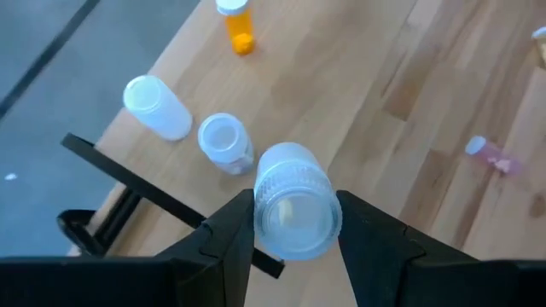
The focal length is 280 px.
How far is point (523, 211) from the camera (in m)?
0.361
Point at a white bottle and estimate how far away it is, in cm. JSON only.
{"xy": [152, 103], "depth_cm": 19.5}
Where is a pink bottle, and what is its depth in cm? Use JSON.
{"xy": [482, 149], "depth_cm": 36.8}
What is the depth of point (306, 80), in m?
0.260
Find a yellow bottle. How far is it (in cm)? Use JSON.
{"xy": [237, 28], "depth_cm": 23.9}
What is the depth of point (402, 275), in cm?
6.1
